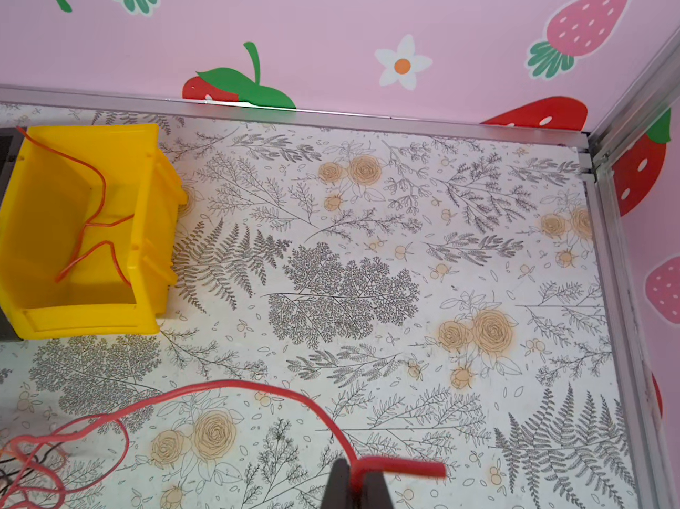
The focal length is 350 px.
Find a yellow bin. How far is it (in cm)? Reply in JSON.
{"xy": [53, 194], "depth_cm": 34.3}
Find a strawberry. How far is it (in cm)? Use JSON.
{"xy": [578, 30], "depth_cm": 35.5}
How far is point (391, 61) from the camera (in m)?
0.400
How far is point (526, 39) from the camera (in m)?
0.366
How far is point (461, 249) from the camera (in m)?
0.386
